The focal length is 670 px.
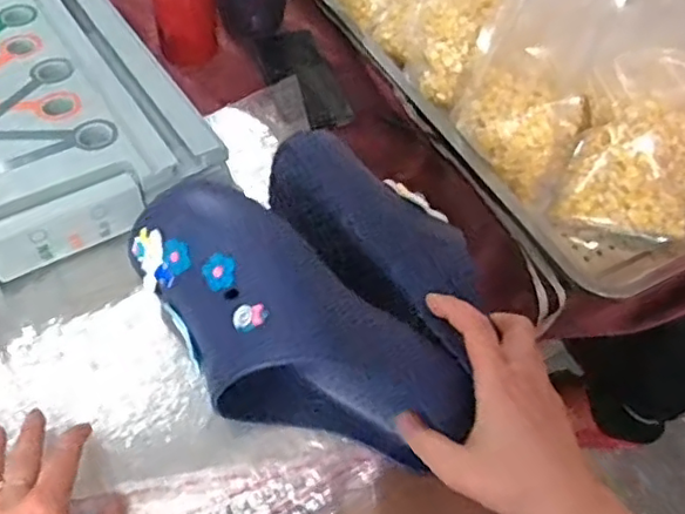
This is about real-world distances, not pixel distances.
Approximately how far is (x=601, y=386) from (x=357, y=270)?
867mm

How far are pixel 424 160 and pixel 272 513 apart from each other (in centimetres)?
37.7

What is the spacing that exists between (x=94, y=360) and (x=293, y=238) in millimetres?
197

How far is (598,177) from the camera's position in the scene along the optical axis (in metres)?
0.616

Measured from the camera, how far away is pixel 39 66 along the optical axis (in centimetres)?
65.8

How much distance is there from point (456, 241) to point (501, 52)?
0.238 meters

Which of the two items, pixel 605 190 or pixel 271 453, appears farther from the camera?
pixel 605 190

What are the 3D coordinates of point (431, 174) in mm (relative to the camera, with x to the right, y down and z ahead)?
(90, -84, 679)

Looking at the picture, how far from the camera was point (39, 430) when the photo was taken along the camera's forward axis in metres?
0.462

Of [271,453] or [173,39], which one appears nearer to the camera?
[271,453]

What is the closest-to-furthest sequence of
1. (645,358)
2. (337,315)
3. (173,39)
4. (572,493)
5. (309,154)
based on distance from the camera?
(572,493) → (337,315) → (309,154) → (173,39) → (645,358)

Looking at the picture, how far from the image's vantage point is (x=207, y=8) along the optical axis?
0.740 metres

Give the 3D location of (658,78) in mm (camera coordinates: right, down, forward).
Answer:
(288, -163, 608)

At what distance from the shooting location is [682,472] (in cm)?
126.5

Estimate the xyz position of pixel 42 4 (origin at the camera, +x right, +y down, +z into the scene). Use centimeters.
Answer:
(-32.5, -27.5, 72.9)

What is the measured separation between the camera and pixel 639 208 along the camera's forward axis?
620mm

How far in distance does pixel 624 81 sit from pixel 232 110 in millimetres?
377

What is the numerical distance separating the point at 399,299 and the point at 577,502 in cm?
17.1

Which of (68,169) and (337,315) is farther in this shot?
(68,169)

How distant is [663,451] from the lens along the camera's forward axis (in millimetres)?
1278

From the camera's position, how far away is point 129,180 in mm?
571

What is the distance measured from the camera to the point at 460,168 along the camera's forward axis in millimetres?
666

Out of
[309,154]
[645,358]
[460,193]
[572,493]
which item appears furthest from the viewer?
[645,358]
